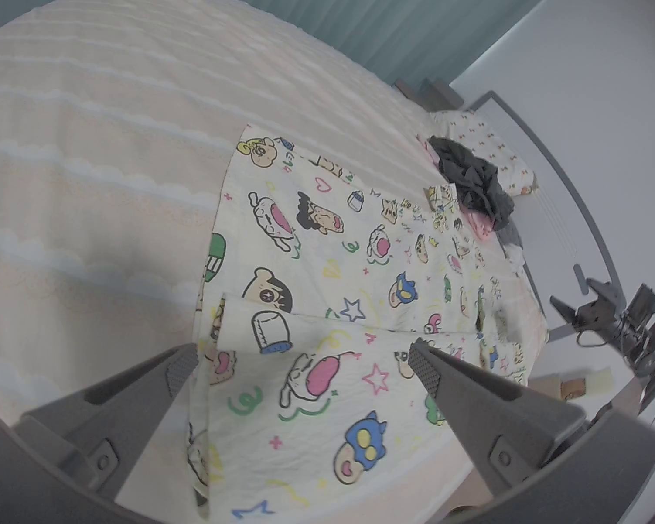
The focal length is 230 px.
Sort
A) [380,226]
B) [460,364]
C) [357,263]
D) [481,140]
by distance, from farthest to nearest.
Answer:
[481,140] > [380,226] > [357,263] > [460,364]

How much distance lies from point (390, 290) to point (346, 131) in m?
0.30

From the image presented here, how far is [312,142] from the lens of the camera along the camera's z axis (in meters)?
0.29

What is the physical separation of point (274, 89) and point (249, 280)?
329 millimetres

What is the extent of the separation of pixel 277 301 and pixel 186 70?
329 mm

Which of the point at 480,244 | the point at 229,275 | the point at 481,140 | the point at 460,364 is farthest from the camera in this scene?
the point at 481,140

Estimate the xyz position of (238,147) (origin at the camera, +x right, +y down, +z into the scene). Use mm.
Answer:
(-88, -115, 199)

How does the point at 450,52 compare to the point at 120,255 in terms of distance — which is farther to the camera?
the point at 450,52

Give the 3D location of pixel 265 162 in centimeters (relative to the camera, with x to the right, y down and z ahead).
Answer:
(-6.4, -10.2, 21.5)

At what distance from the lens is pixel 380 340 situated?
18.9 centimetres

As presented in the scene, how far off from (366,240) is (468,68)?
1994 mm

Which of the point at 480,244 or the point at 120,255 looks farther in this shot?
the point at 480,244

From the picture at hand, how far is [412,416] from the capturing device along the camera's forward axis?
0.601 feet

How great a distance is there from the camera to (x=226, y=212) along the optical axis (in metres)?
0.17

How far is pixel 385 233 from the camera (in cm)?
29.3

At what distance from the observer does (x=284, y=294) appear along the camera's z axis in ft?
0.56

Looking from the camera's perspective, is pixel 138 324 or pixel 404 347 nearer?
pixel 138 324

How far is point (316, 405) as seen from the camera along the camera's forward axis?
5.46 inches

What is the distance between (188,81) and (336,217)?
26.1 centimetres

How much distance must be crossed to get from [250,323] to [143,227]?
10.1cm

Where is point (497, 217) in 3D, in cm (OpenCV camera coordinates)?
(49.0, -11.3, 56.3)

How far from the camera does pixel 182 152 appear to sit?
16.5cm

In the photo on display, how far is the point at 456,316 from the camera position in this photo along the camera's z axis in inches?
13.03
